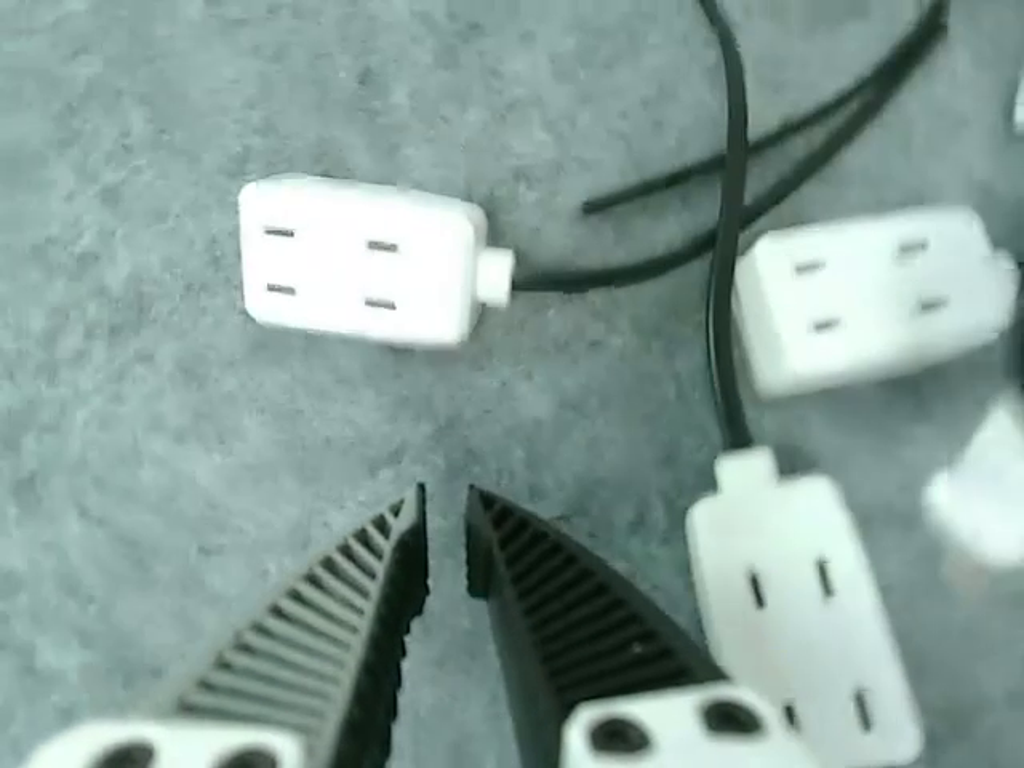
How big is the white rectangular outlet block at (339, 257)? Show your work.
Real size ≈ 5.7 cm
Opposite edges: (240, 244), (509, 281)
Apparent size = √((509 − 240)² + (281 − 244)²) = 272 px
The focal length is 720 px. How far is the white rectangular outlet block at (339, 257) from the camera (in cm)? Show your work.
Distance from the camera = focal length × real size / apparent size = 720 × 5.7 / 272 = 15.1 cm
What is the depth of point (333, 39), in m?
0.193
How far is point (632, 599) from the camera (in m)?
0.088
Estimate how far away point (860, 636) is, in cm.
12.2
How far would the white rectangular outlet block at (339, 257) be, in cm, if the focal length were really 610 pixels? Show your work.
Distance from the camera = focal length × real size / apparent size = 610 × 5.7 / 272 = 12.8 cm
